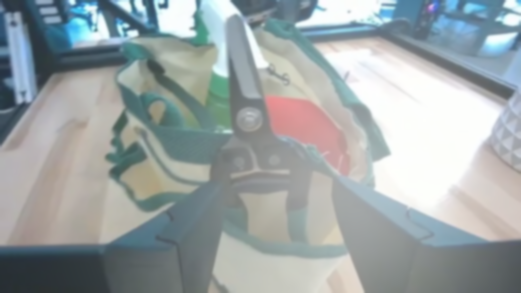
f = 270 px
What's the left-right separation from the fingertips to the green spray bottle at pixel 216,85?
4.4 cm left
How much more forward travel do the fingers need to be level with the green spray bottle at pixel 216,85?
11.5 cm
